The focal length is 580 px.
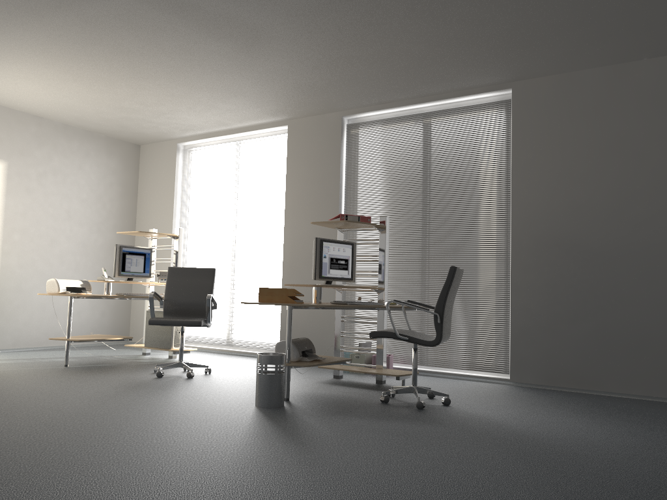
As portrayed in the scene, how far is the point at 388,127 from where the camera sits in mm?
6591

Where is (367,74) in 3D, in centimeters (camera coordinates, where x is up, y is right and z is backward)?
(173, 34, -571)

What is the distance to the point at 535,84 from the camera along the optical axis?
5.66 m

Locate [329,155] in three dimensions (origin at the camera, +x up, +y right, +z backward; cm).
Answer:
(113, -5, -691)

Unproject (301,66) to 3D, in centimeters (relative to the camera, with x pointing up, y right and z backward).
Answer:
(177, -30, -555)

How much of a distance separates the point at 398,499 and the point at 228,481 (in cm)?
72

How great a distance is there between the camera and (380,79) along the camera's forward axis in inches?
230

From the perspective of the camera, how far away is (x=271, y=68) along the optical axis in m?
5.63

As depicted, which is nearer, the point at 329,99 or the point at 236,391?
the point at 236,391

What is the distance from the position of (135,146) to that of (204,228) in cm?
186

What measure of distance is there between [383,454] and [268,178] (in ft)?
17.1

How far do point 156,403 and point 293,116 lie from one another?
4154mm

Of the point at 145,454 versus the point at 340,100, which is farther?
the point at 340,100

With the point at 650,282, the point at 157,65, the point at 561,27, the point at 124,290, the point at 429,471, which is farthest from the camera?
the point at 124,290

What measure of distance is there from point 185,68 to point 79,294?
2.57 meters

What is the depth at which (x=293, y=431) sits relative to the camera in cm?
338

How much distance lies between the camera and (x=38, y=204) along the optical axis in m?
7.42

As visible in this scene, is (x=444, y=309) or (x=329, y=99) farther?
(x=329, y=99)

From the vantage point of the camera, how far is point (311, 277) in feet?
22.7

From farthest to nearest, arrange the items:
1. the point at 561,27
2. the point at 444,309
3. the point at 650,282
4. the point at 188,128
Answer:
the point at 188,128
the point at 650,282
the point at 561,27
the point at 444,309

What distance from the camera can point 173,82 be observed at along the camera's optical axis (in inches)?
240

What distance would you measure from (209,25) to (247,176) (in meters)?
3.20

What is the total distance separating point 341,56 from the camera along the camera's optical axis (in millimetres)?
5305
